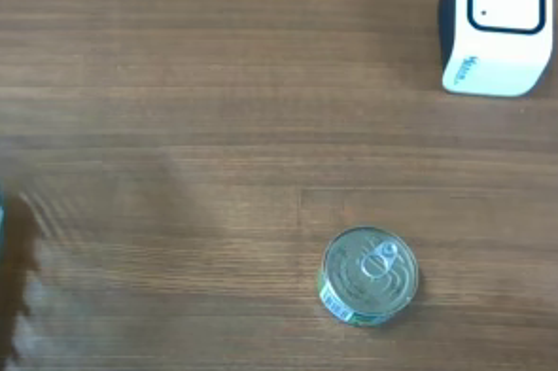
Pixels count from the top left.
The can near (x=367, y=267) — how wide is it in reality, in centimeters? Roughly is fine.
I'd put it at 8 cm.

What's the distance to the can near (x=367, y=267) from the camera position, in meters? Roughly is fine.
I'd estimate 0.48 m.

